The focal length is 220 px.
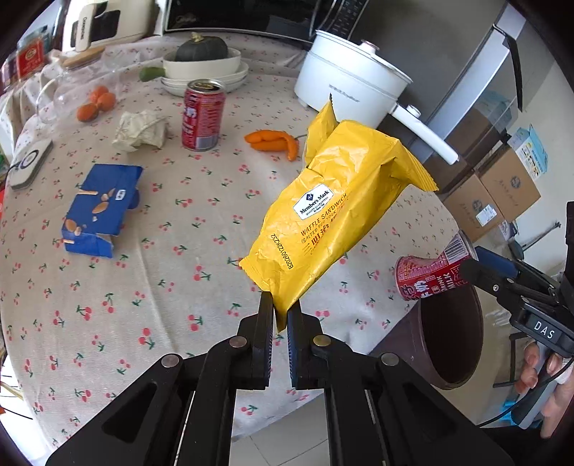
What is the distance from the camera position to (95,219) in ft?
0.475

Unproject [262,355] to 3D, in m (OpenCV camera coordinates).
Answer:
(-0.006, 0.040, 0.070)

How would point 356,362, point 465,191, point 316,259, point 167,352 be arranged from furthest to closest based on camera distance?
point 465,191, point 167,352, point 316,259, point 356,362

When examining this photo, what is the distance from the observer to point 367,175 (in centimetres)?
7.3

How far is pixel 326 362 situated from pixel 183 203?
0.198 meters

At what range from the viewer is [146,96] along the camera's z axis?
279 millimetres

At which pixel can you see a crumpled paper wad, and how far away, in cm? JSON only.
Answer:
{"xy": [142, 130], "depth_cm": 19.2}

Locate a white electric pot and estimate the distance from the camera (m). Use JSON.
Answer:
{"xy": [352, 79], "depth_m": 0.302}

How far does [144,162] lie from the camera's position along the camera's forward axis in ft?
0.704

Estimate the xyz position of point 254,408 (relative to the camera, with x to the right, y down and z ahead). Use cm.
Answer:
(-2.0, 12.9, 13.4)

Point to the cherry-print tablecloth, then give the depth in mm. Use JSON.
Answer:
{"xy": [161, 286], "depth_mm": 161}

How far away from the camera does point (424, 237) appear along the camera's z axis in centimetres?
28.9

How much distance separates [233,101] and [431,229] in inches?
16.09

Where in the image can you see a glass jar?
(68,89)

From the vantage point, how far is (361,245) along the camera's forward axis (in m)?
0.234

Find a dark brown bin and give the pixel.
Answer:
(452, 340)

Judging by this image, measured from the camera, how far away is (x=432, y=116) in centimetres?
41.8

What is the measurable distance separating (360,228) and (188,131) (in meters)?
0.238

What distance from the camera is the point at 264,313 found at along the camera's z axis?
88 mm

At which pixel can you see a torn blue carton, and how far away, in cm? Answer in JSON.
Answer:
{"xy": [100, 212], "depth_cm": 15.0}

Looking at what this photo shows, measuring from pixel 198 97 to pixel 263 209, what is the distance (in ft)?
0.477

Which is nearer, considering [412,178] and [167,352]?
[412,178]

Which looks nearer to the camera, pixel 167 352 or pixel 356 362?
pixel 356 362
